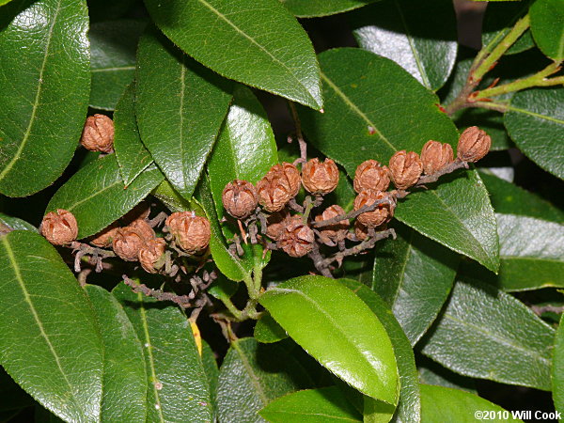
Tell me the distance from the viewpoint to the brown seed capsule seen at 189,231. A rough figure will do. -> 14 cm
Please estimate how far the brown seed capsule seen at 189,231 lies from the cluster of seed capsules seen at 327,181. A rough figure will do. -> 2 cm
Depth estimate for the cluster of seed capsules seen at 327,181, please. A rough figure will do. -> 15 cm
What's the distance to the glossy green leaf seen at 398,130 from the camera position? A rough figure will do. -> 17 cm
Distance of the spot at pixel 520,342 from the lens? A rough figure will do. -> 18 cm
quick q: the spot at pixel 546,138 under 8 cm from the cam? Write 1 for yes and 0 for no. -> 0
